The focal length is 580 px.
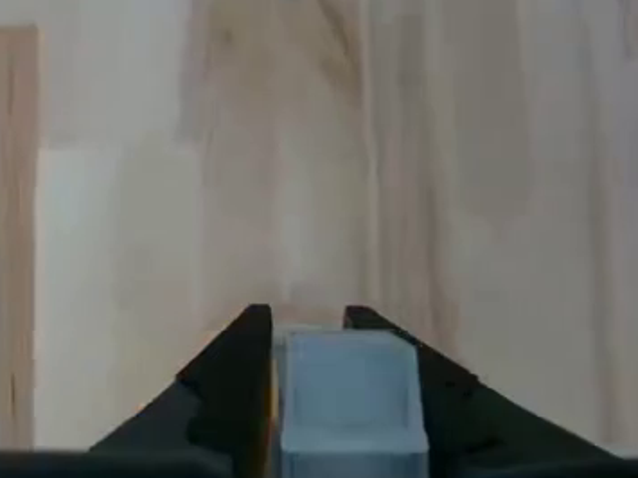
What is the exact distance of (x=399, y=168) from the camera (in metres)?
0.369

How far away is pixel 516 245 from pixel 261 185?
0.161m

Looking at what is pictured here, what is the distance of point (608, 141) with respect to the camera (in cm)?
39.0

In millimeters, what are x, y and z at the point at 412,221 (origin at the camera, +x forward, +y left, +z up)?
(364, -56, 11)

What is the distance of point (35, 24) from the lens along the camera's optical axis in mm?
347

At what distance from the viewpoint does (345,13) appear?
377mm

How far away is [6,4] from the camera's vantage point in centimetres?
34.6

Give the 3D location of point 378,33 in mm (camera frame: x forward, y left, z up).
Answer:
(379, -37, 133)

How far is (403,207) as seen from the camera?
1.198 ft

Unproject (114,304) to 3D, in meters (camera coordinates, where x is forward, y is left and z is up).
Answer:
(0.330, 0.120, -0.038)

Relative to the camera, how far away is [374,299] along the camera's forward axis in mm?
353

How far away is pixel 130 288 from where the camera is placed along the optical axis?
0.333m

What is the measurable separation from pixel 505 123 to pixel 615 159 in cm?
7.3

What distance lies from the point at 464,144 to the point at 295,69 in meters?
0.117

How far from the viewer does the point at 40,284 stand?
0.325 meters

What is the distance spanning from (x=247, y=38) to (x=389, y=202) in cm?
13.8

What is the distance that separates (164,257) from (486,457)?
0.299m

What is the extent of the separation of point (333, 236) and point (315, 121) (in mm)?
74
